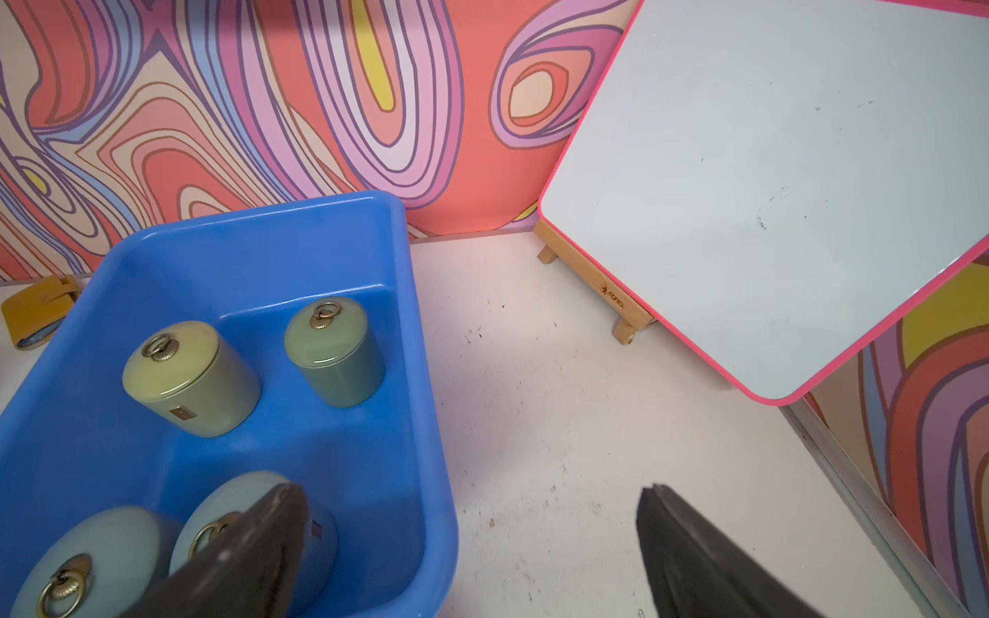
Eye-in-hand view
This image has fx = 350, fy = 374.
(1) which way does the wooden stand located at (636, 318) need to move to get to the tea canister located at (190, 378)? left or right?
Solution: left
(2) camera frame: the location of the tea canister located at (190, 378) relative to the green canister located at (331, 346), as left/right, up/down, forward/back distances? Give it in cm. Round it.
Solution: 12 left; 3 down; 1 back
